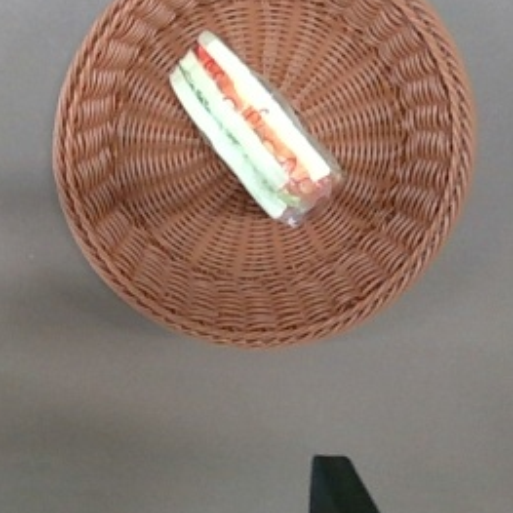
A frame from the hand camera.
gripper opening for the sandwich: 50 mm
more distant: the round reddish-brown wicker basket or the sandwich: the round reddish-brown wicker basket
